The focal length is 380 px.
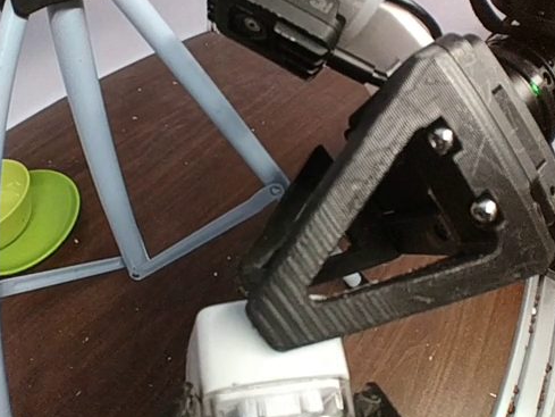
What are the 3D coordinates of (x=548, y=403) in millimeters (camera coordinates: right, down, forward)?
(245, 176, 255)

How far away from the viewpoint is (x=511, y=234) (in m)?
0.083

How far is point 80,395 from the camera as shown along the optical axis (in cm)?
24.8

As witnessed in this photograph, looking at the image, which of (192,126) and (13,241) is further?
(192,126)

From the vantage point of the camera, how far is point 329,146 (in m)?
0.488

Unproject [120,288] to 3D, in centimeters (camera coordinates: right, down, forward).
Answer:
(-14.2, 7.2, 32.2)

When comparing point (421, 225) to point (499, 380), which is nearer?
point (421, 225)

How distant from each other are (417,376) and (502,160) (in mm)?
258

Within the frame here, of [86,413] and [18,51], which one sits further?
[86,413]

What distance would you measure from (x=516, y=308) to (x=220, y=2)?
1.237ft

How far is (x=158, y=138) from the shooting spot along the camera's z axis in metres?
0.479

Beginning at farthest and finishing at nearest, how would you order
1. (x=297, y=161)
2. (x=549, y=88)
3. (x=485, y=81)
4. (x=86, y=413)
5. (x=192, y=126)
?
(x=192, y=126), (x=297, y=161), (x=86, y=413), (x=549, y=88), (x=485, y=81)

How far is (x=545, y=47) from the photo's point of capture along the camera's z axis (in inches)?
4.96

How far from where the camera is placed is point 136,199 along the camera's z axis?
0.400m

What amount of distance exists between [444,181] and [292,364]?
0.060 metres

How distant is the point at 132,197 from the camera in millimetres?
402

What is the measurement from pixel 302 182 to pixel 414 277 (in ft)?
0.300

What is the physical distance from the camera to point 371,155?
0.279 ft

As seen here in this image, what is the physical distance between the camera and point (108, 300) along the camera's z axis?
311 mm

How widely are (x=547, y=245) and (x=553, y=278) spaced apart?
0.370 metres

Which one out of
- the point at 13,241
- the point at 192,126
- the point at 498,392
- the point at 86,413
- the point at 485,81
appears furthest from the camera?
the point at 192,126

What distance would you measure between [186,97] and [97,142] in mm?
377

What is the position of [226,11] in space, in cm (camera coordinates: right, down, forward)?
(-1.9, -7.5, 13.3)
